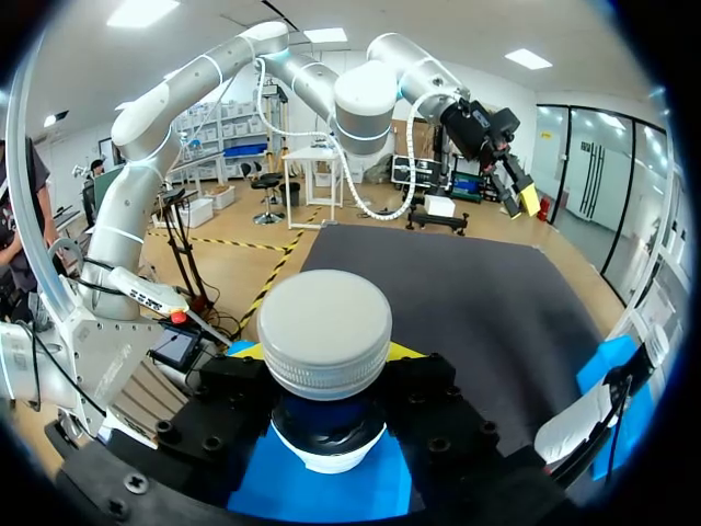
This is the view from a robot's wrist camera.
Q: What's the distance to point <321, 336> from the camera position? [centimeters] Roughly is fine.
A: Around 7 cm.
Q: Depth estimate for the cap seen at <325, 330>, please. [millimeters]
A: I'd say 70 mm.
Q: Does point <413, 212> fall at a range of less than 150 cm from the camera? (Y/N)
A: N.
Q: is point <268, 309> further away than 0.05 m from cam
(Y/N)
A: Y.
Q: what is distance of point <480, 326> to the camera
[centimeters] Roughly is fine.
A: Its depth is about 31 cm.
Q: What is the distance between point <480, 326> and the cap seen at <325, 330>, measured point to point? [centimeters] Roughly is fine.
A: About 34 cm apart.
